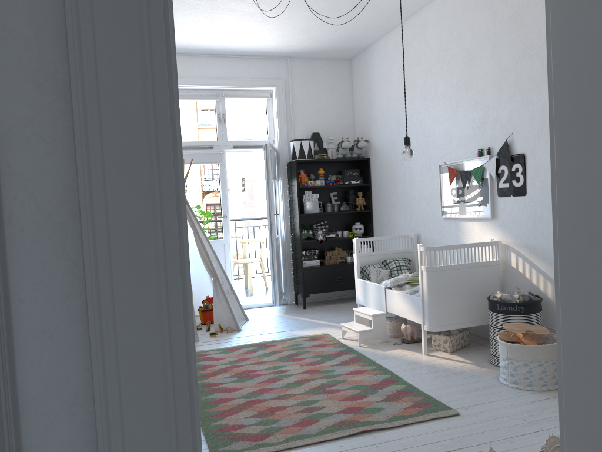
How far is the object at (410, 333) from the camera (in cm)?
426.8
